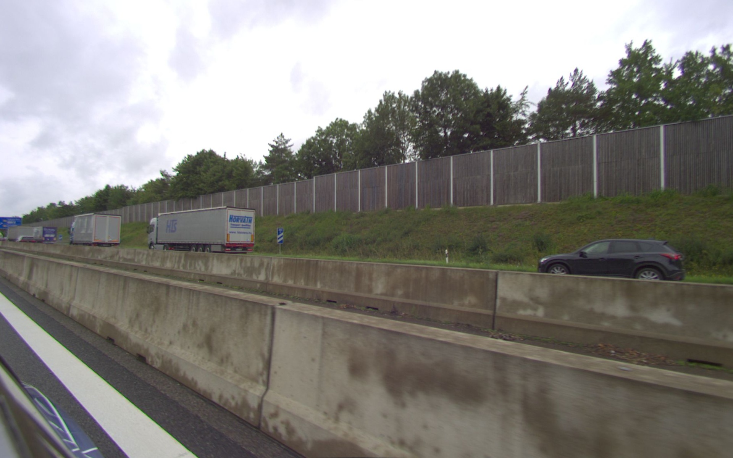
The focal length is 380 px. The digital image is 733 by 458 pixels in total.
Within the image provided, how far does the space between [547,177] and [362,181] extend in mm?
20169

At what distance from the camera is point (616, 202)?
26.7 meters

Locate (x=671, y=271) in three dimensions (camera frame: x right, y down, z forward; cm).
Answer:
(967, 132, 1185)

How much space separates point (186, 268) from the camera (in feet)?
42.8

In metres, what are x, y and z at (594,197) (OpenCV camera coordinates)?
(17.41, -2.18, 28.40)

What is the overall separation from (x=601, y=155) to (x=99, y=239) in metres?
46.4

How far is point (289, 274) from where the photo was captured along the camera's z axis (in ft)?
30.3

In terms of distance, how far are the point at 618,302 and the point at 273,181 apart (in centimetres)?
6191

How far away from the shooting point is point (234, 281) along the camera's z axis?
10.8 metres

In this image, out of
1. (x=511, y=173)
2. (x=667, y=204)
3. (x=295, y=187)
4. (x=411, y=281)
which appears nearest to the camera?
(x=411, y=281)

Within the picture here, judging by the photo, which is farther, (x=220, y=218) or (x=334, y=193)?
(x=334, y=193)

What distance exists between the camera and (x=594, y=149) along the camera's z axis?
2881cm

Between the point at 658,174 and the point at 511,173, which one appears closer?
the point at 658,174

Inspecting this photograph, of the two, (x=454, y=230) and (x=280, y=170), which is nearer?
(x=454, y=230)

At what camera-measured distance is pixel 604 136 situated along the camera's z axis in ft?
93.2

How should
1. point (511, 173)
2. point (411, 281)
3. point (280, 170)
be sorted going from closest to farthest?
point (411, 281) < point (511, 173) < point (280, 170)

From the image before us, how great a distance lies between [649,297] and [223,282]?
10035 mm

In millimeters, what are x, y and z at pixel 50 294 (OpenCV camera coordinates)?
(-6478, 1346, 7948)

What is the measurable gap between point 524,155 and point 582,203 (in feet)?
22.0

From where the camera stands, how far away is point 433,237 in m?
32.0

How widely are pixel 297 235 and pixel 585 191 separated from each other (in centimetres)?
2891

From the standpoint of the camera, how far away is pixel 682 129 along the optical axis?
25.5 meters

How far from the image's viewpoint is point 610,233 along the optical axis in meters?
24.1
